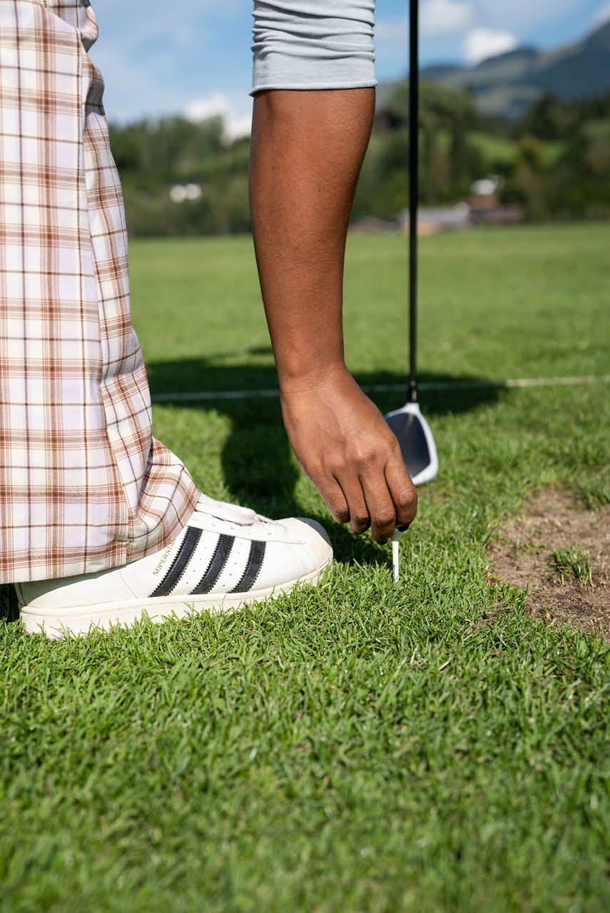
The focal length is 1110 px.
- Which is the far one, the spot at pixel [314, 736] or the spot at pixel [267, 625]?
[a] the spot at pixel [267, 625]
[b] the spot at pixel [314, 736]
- a
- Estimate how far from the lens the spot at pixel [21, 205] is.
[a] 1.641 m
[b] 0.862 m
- b
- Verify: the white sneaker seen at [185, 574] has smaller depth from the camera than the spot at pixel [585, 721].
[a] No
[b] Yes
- a
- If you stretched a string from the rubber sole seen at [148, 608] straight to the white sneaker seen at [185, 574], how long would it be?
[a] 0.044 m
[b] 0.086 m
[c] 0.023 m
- a
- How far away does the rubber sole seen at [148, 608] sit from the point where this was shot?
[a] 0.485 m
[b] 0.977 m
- b
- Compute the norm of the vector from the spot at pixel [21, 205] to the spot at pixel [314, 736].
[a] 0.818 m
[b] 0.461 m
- b
